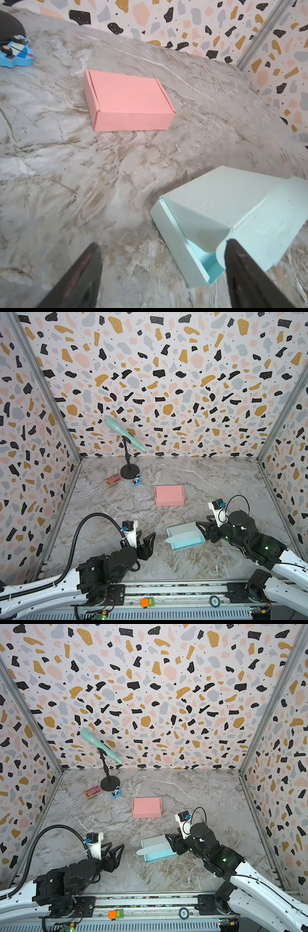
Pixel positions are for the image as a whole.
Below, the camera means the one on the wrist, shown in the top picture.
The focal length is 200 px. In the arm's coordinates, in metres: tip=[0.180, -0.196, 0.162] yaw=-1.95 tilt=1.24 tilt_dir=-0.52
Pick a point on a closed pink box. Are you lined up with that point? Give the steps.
Closed pink box: pixel (129, 99)
Where the gripper would land if lowered straight down: (97, 299)
Gap right in the image: about -0.009 m, after correcting for the viewing angle (in raw pixels, the point is right of the landing spot)
Gap up in the image: about 0.262 m
Image right, in the arm's axes = (cos(yaw), sin(yaw)) = (cos(-1.95), sin(-1.95)) = (-0.370, -0.929)
Image up, in the arm's axes = (-sin(yaw), cos(yaw)) = (0.929, -0.370)
Move = gap right * image right + gap up * image up = -0.009 * (-0.370, -0.929) + 0.262 * (0.929, -0.370) = (0.247, -0.089) m
New position = tip + move = (0.180, -0.196) + (0.247, -0.089) = (0.427, -0.285) m
Length of the move = sqrt(0.247^2 + (-0.089)^2) = 0.263 m
Lined up (within 0.02 m)? 0.263 >= 0.02, so no
